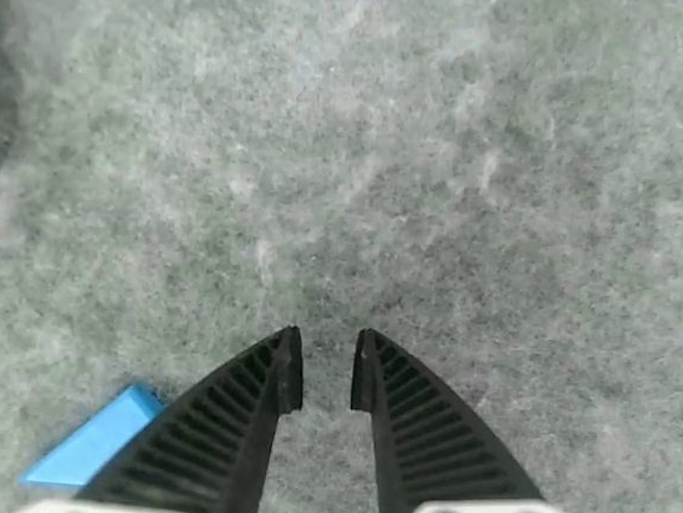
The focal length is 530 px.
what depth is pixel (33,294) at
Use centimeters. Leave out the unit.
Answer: 12.7
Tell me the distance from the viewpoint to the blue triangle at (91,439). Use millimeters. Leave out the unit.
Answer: 125
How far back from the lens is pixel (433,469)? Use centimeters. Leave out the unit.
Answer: 8.7
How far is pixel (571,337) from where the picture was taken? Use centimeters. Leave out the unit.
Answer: 14.2
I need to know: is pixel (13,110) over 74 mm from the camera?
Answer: Yes
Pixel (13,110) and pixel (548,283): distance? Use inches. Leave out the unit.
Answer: 5.4
